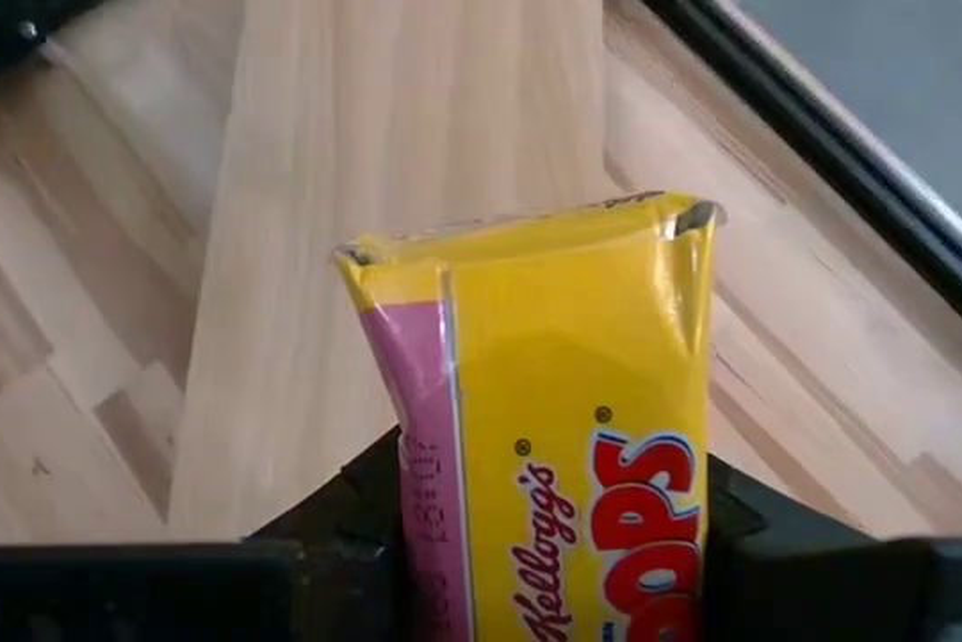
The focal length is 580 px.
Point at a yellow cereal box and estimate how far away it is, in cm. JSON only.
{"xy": [537, 314], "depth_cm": 6.1}
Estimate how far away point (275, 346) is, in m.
0.270
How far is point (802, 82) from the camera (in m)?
0.328
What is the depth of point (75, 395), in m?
0.312
